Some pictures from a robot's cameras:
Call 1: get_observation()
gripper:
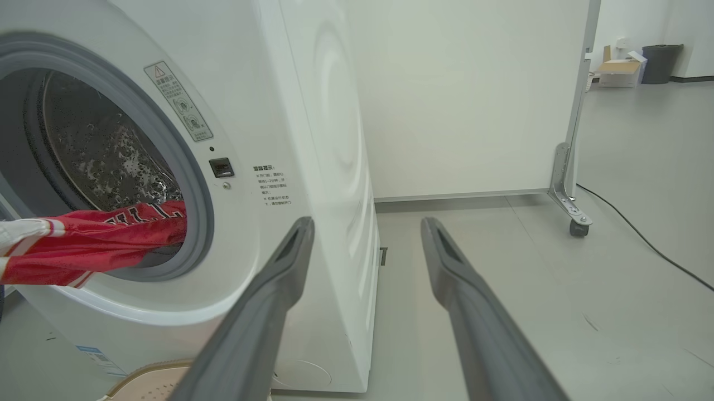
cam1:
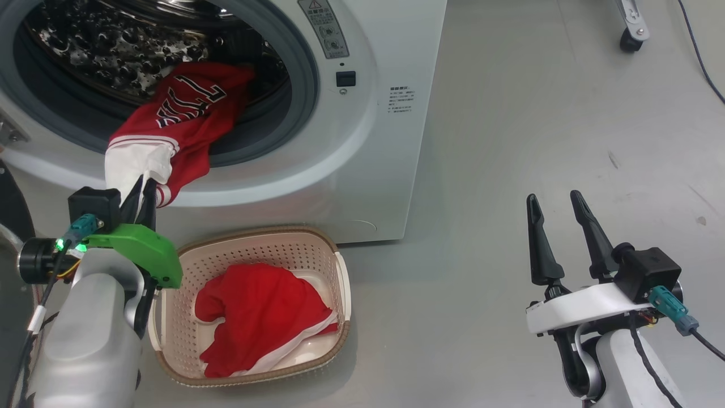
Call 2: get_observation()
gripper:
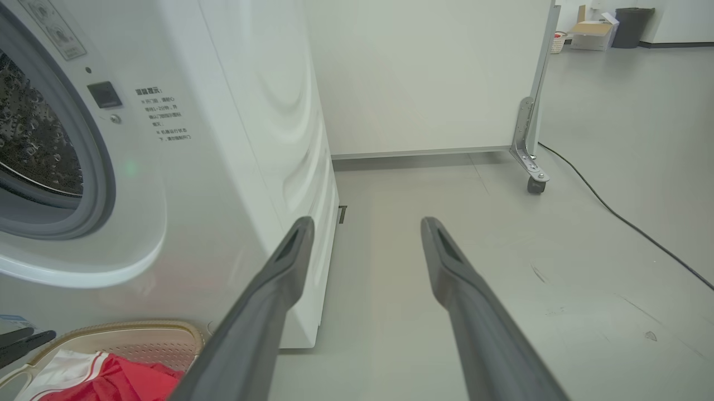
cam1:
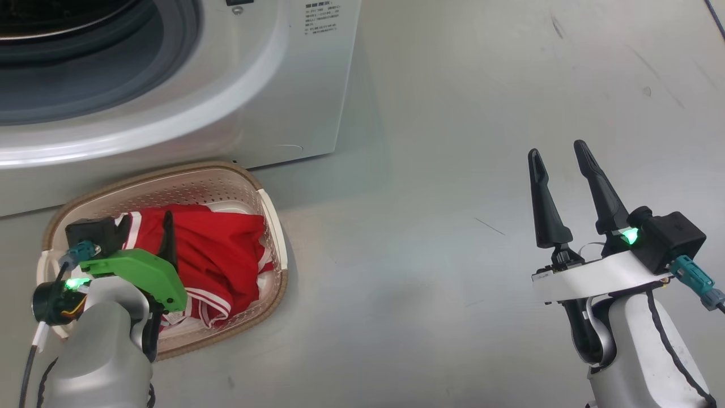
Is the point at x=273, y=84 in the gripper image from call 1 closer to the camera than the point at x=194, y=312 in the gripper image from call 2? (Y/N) Y.
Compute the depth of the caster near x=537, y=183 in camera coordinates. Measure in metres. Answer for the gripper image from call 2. 0.691 m.
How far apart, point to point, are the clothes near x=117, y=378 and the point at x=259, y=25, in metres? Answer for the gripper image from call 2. 0.466 m.
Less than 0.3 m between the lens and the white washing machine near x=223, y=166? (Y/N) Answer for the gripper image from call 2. Y.
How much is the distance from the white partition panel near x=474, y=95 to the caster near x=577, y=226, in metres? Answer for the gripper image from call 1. 0.424 m.
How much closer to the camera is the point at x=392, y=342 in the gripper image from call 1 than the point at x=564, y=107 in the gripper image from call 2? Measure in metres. 0.620 m.
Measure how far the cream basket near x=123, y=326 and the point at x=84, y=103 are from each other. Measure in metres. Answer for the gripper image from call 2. 0.317 m.
